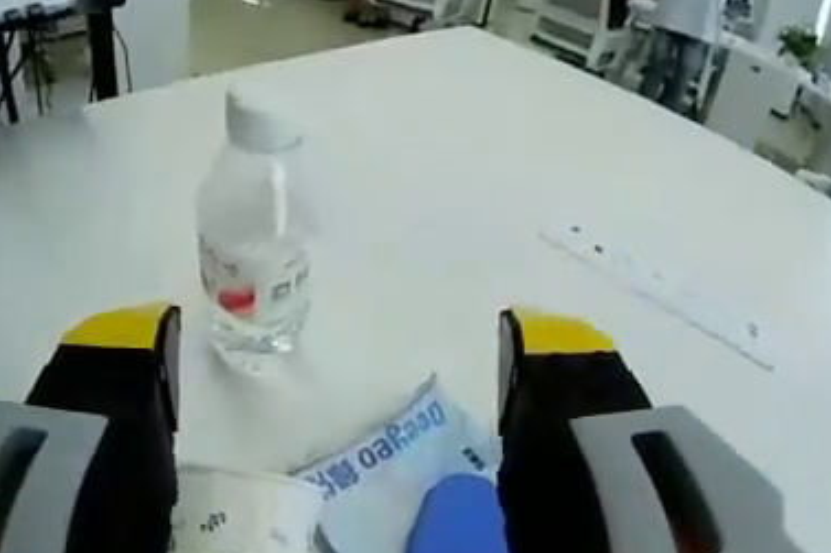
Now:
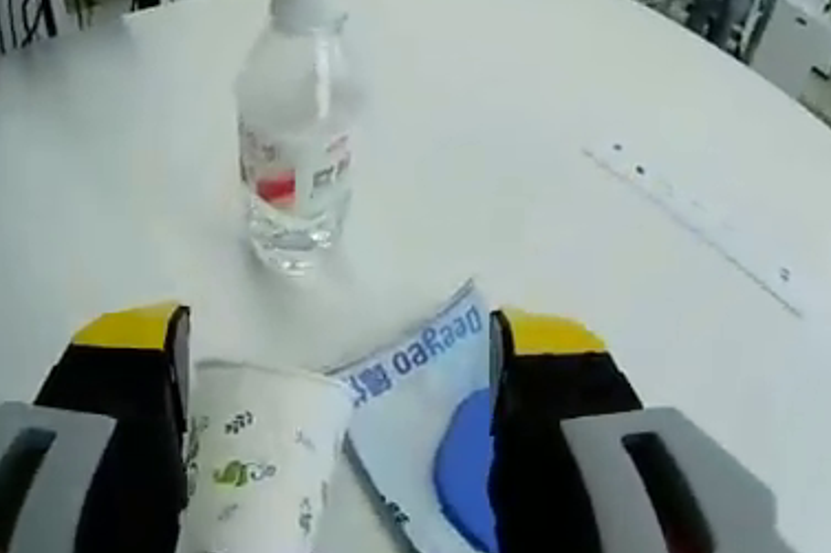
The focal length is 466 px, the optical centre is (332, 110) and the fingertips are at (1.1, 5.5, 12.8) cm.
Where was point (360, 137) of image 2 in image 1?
[318, 251]
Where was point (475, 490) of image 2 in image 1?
out of view
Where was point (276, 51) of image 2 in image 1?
[235, 164]
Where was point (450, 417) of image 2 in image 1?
[420, 504]
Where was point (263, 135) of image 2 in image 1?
[224, 254]
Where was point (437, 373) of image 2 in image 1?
[403, 465]
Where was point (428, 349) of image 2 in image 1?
[393, 443]
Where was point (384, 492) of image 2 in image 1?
out of view
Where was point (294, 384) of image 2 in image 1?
[263, 486]
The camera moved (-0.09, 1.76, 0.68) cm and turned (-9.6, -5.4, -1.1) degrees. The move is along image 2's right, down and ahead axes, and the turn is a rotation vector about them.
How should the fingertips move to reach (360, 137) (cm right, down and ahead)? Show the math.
Same point in image 1: (318, 251)
Lens distortion: too large to triangulate
Depth by eye ~ 37.3 cm
Right of the camera = (x - centre x) * depth / focal length = (360 - 332) * 37.3 / 466 = 2.2 cm
Down from the camera = (y - centre y) * depth / focal length = (137 - 110) * 37.3 / 466 = 2.2 cm
From the fingertips = (right, down, depth) - fingertips = (2.2, 2.2, 37.3) - (1.1, 5.5, 12.8) = (1.1, -3.3, 24.5) cm
Between the fingers? no
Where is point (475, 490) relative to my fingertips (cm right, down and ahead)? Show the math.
Same point in image 1: out of view, so can't triangulate
Depth by eye ~ 15.4 cm
Right of the camera ~ 6.6 cm
Down from the camera ~ 17.6 cm
From the fingertips = (right, down, depth) - fingertips = (6.6, 17.6, 15.4) - (1.1, 5.5, 12.8) = (5.5, 12.1, 2.6) cm
Between the fingers? no
